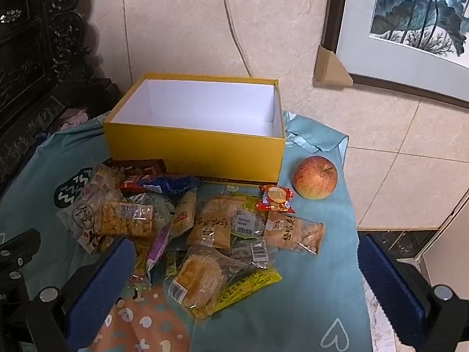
(1) Is the horizontal gap from the apple to the left edge bigger than half the image width?
Solution: yes
(2) Which half of the photo could be discarded by mistake without losing the apple, left or right?
Solution: left
